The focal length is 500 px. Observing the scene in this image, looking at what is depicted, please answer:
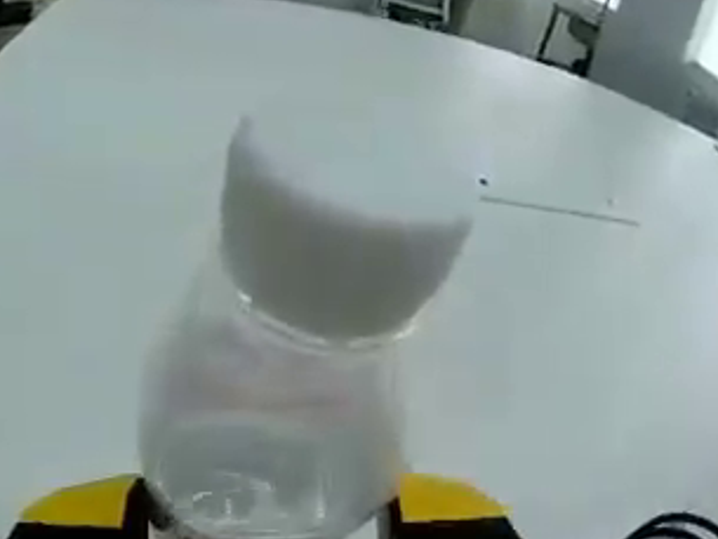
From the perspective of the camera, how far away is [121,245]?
10.57 inches

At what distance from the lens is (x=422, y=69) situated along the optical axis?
68.6 centimetres

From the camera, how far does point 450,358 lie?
0.283 metres

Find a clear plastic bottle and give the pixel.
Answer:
(286, 389)

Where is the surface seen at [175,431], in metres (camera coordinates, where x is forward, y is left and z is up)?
(0.074, 0.029, -0.027)

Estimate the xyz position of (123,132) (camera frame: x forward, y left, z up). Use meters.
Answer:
(0.358, 0.187, 0.112)

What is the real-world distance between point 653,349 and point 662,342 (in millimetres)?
21

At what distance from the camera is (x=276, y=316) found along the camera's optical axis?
0.197 feet

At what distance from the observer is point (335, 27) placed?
29.60 inches

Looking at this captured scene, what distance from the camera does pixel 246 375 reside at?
0.219ft

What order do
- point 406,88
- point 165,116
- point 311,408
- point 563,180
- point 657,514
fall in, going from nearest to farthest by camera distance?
point 311,408 → point 657,514 → point 165,116 → point 563,180 → point 406,88

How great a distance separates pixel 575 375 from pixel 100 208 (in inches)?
12.99

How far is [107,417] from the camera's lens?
0.192 m

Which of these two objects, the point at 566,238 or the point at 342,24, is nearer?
the point at 566,238

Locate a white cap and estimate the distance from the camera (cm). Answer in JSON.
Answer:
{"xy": [344, 229], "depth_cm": 5.0}

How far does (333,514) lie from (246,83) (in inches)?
18.99

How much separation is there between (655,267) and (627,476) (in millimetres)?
283

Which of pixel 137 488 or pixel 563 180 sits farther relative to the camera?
pixel 563 180

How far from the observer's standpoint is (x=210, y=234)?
30.0 centimetres
